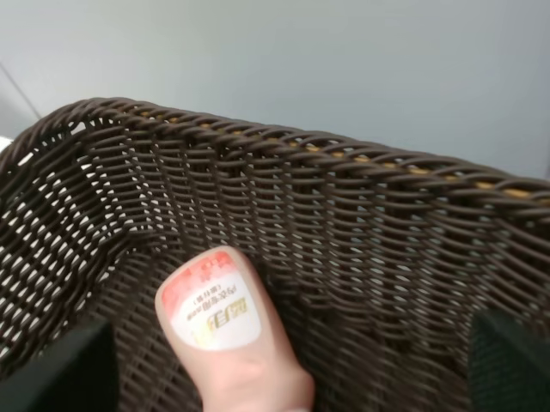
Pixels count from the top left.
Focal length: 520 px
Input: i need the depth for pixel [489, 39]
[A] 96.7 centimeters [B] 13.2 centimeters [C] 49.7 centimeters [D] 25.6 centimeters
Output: D
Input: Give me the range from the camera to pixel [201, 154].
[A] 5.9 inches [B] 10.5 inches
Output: B
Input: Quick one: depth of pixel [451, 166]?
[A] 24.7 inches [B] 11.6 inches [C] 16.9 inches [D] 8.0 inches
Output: D
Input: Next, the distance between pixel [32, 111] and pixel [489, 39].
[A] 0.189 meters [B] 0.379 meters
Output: B
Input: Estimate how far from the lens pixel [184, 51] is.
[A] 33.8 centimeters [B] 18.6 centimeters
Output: A
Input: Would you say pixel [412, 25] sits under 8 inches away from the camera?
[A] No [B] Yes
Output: A
